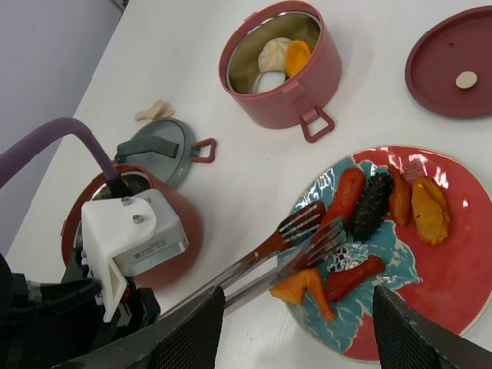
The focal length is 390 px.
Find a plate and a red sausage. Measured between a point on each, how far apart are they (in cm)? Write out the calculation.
Plate: at (446, 279), depth ≈ 33.9 cm
Red sausage: at (340, 282), depth ≈ 36.4 cm
Difference in the image plane ≈ 9.1 cm
Depth difference = 36.4 - 33.9 = 2.5 cm
Distance = sqrt(difference in the image plane^2 + depth difference^2) = sqrt(9.1^2 + 2.5^2) = 9.4 cm
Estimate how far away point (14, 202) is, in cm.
72.5
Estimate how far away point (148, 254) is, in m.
0.222
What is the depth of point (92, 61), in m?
0.824
